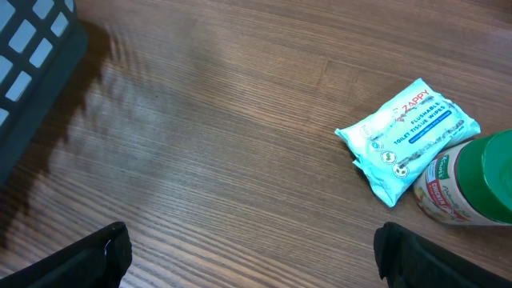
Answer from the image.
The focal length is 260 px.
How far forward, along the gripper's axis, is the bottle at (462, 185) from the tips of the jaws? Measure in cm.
About 8.7 cm, forward only.

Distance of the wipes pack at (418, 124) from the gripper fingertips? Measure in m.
Around 0.219 m to the wipes pack at (418, 124).

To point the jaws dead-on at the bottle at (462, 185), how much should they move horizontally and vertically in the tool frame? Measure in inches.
Shift 6.0 in right and 1.5 in down.

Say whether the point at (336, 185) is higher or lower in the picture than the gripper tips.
In the picture, the point at (336, 185) appears higher than the gripper tips.

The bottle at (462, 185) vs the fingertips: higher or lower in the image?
The bottle at (462, 185) is higher in the image.

